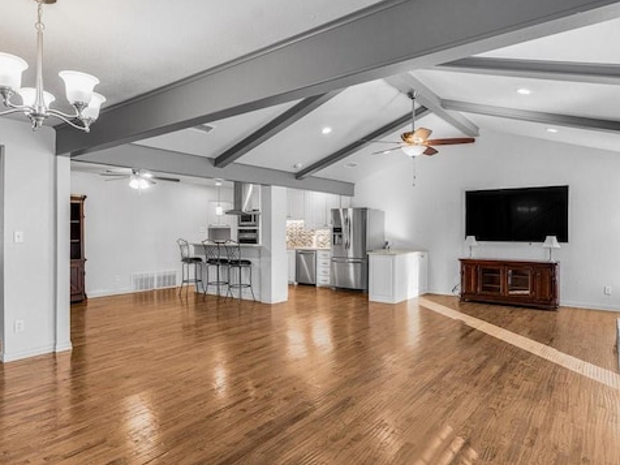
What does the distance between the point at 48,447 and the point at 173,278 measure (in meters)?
8.01

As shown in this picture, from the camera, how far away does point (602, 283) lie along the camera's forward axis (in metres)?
7.13

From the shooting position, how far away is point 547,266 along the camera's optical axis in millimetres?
7055

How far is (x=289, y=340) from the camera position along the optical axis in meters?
5.33

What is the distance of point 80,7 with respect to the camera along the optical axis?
2375 millimetres

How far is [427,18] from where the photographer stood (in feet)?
6.97

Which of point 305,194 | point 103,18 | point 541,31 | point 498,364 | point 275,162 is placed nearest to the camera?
point 541,31

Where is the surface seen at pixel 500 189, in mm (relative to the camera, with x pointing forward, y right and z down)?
(7962, 3607, -811)

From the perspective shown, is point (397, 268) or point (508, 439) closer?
point (508, 439)

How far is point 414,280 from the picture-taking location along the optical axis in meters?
8.57

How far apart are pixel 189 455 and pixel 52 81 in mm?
3014

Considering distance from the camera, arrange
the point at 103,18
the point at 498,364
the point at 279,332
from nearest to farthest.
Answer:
the point at 103,18, the point at 498,364, the point at 279,332

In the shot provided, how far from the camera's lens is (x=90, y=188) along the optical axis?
29.7ft

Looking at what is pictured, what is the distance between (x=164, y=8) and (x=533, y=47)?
8.65 ft

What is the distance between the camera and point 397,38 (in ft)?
7.31

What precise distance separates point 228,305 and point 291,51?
591 cm

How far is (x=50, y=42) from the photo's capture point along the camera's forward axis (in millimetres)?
2816

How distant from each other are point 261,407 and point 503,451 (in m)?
1.73

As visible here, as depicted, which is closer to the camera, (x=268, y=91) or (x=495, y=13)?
(x=495, y=13)

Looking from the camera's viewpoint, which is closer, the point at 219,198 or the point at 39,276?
the point at 39,276

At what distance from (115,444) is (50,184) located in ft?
11.1

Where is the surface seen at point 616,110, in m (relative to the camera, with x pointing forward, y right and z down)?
(4.54, 3.33, -1.33)

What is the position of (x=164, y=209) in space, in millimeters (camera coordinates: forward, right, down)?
(10420, -3513, -569)
